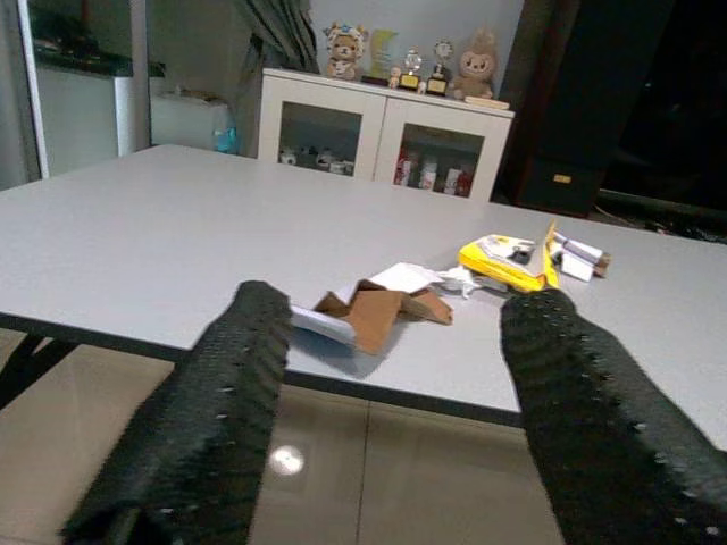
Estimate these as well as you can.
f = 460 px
Estimate, in the real 3D scene, the distance from pixel x=598, y=270 to pixel x=142, y=307. Measure in inches.

23 inches

I'm trying to tell which is farther from the camera, pixel x=9, y=376 or pixel x=686, y=374.

pixel x=9, y=376

Pixel x=180, y=287 — depth (inches)?

17 inches

